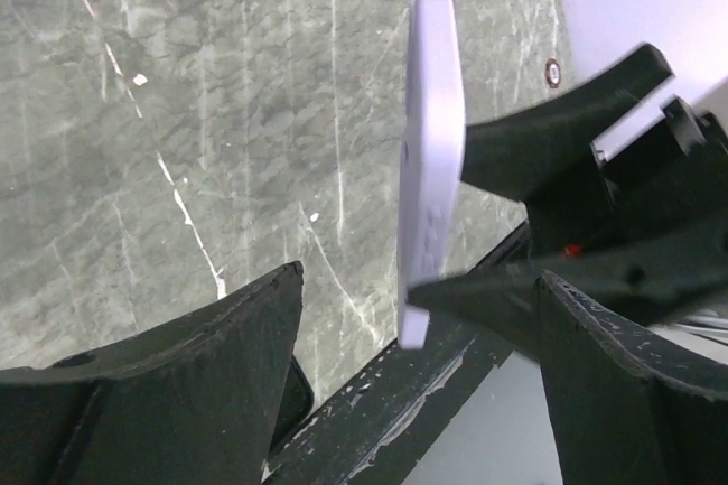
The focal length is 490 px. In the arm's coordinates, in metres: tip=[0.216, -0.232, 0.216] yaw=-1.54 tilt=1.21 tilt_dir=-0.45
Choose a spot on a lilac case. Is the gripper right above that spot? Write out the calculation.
Lilac case: pixel (432, 138)
Spot straight below the gripper: (153, 266)
Gap right in the image ≈ -0.021 m (measured parallel to the ground, though from here the point appears right of the landing spot)
Gap up in the image ≈ 0.036 m
Image right, in the arm's axes = (cos(yaw), sin(yaw)) = (cos(-1.54), sin(-1.54)) = (0.031, -1.000)
Image up, in the arm's axes = (-sin(yaw), cos(yaw)) = (1.000, 0.031)
Move = gap right × image right + gap up × image up = -0.021 × (0.031, -1.000) + 0.036 × (1.000, 0.031) = (0.035, 0.022) m
New position = tip + move = (0.216, -0.232) + (0.035, 0.022) = (0.251, -0.210) m
Distance to move = √(0.035² + 0.022²) = 0.041 m
Lined up (within 0.02 m)? 0.041 ≥ 0.02, so no
